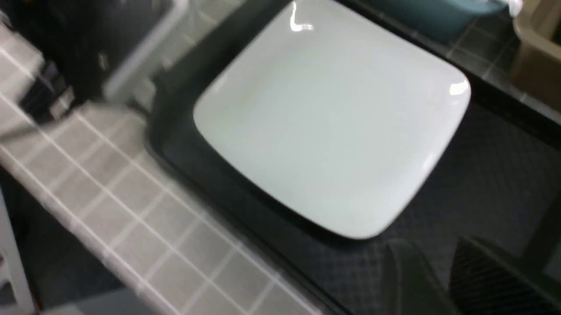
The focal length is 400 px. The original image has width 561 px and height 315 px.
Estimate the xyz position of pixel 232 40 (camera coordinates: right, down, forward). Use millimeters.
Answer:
(-63, -142, 452)

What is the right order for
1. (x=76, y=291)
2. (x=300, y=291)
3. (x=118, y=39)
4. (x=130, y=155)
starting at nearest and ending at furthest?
(x=118, y=39) → (x=300, y=291) → (x=130, y=155) → (x=76, y=291)

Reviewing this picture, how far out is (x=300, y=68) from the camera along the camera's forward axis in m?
0.47

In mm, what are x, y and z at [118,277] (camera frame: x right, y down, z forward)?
(-161, 108, 381)

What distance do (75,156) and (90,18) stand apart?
23.0 centimetres

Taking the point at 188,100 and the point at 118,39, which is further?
the point at 188,100

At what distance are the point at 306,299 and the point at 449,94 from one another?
26.3 centimetres

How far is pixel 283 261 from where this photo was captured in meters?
0.37

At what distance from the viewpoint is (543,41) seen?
14.72 inches

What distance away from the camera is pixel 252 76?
0.46 m

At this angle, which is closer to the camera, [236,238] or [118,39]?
[118,39]

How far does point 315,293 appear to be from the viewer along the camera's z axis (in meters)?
0.36

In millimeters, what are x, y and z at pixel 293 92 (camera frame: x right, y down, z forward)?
(6, -82, 452)

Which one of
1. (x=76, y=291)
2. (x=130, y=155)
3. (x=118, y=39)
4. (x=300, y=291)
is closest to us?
(x=118, y=39)

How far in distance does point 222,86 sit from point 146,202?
0.486ft

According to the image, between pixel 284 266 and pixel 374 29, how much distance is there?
0.958 ft

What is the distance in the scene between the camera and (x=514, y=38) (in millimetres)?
488

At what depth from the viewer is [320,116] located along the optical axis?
0.44 metres

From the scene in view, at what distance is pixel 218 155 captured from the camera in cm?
42.4

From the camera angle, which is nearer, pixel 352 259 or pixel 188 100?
pixel 352 259

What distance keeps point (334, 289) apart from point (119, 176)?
0.25m

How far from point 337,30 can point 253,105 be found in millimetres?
143

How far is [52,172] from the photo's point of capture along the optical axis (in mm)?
419
